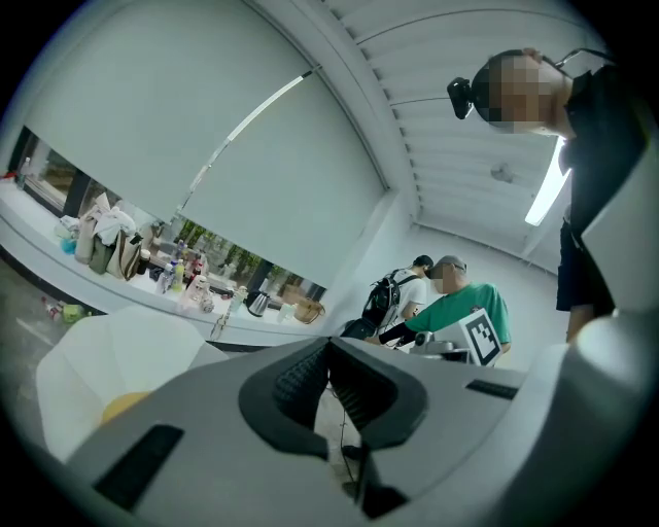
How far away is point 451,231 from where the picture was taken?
2.270 m

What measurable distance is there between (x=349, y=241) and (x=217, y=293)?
154.4cm

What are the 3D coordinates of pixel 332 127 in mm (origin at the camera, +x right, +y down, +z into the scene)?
(24, -1308, 1210)

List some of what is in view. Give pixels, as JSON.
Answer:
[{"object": "seat", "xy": [103, 354]}]

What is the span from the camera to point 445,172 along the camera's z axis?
1621 mm

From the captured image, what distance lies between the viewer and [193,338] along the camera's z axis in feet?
1.892

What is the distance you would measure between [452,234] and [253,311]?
125.58 inches

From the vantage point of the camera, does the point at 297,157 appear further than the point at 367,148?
No

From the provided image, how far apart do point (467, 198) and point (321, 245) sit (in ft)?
7.316

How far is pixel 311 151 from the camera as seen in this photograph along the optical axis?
3.919ft

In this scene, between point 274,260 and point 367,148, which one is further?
point 367,148

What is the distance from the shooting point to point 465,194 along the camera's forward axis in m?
1.692

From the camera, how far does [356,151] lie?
151.6 cm

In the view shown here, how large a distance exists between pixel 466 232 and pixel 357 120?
7.930 ft

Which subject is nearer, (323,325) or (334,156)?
(334,156)

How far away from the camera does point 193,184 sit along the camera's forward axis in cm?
74.2

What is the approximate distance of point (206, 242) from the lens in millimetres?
1170

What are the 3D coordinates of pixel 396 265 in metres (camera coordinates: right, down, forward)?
(1.185, 0.029, 2.610)
